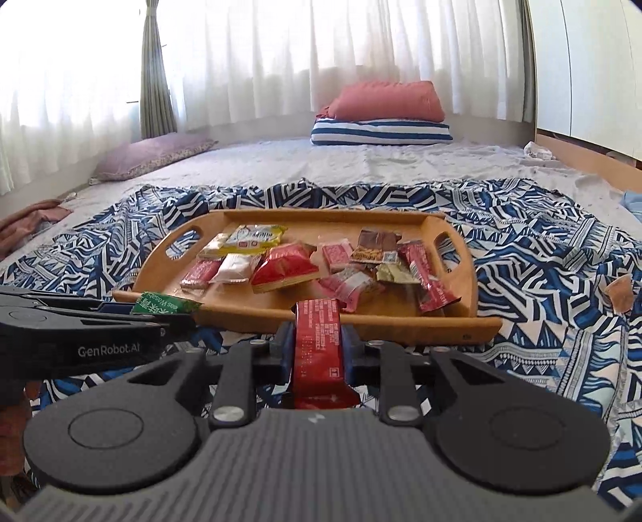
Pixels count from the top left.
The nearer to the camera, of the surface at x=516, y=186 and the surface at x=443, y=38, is the surface at x=516, y=186.
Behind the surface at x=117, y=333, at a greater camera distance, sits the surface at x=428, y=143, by 43.9 inches.
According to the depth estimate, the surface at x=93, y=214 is 26.6 inches from the camera.
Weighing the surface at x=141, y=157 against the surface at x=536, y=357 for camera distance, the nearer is the surface at x=536, y=357.
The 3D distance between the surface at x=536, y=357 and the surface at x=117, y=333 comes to 11.2 inches.
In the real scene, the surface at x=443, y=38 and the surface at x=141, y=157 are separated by 67.1 inches, point to point.
